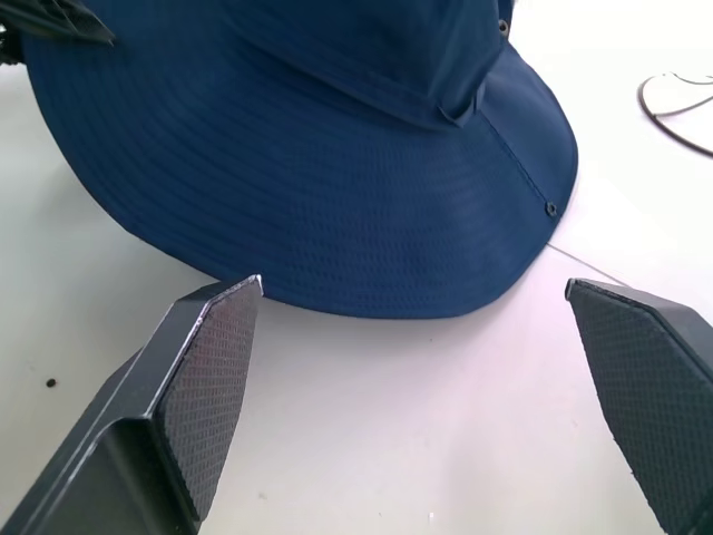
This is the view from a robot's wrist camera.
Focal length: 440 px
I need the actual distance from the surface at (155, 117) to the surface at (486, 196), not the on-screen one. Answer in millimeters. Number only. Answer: 144
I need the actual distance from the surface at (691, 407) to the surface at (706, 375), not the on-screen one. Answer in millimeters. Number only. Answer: 6
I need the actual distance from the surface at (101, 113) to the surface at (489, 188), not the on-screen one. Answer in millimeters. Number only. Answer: 165
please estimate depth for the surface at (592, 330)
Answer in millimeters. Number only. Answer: 92
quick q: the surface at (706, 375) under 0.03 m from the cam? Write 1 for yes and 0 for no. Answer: 0
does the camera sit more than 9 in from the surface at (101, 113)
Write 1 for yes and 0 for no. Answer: 0
